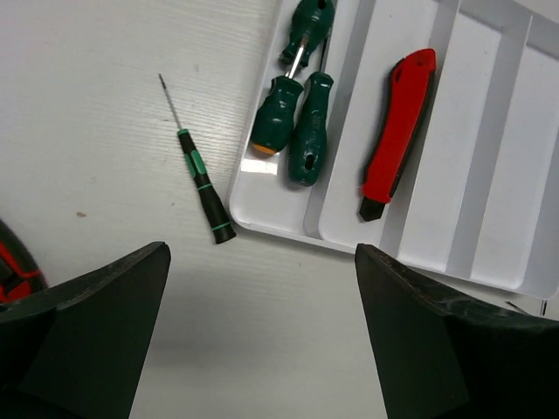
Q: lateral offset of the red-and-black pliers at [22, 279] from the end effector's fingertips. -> left: 17.8 cm
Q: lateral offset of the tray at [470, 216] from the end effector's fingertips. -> right: 19.8 cm
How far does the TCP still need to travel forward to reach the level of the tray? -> about 12.9 cm
